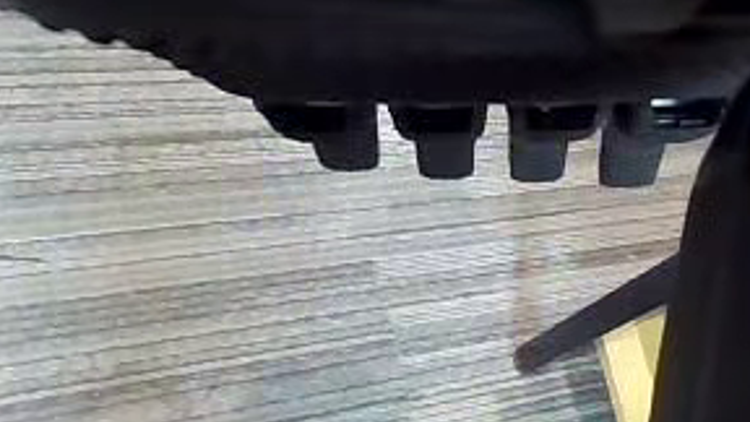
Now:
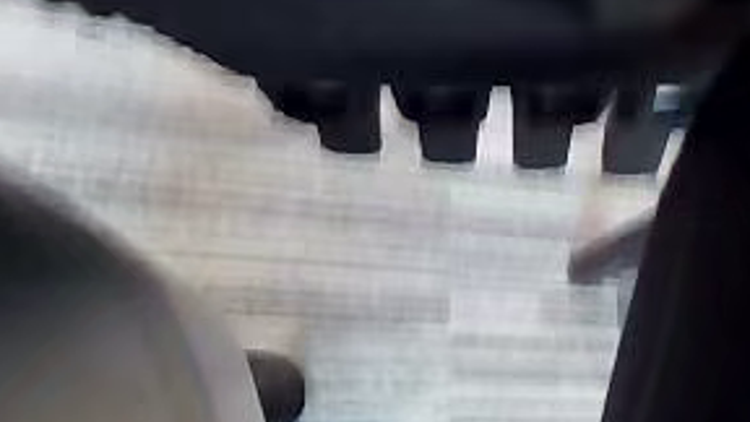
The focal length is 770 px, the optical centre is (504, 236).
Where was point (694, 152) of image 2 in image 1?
on the gripper
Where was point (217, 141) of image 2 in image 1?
[151, 328]
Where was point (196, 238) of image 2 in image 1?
out of view
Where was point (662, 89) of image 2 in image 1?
on the gripper
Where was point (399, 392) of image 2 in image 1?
out of view
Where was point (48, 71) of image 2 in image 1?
out of view
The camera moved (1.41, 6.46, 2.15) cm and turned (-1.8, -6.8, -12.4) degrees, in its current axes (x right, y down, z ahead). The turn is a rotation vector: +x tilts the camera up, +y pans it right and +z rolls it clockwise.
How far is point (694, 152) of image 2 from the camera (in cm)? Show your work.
Match in image 1: it moves with the camera, so can't triangulate
Depth by eye ~ 5.0 cm
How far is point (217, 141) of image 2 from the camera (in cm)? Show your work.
Match in image 1: (151, 328)
Lens distortion: small
Corrected for the turn = (151, 328) rotated by (1.8, 6.8, 12.4) degrees = (248, 235)
Parallax in y = 235 - 141 = 94 px
Pixels from centre = 235 - 236 = -1 px
Depth = (focal length * move down - pixels from centre * move ahead) / parallax = (770 * 6.46 - (-1) * 2.15) / 94 = (4974.2 - (-2.15)) / 94 = 4976.35 / 94 = 52.9 cm
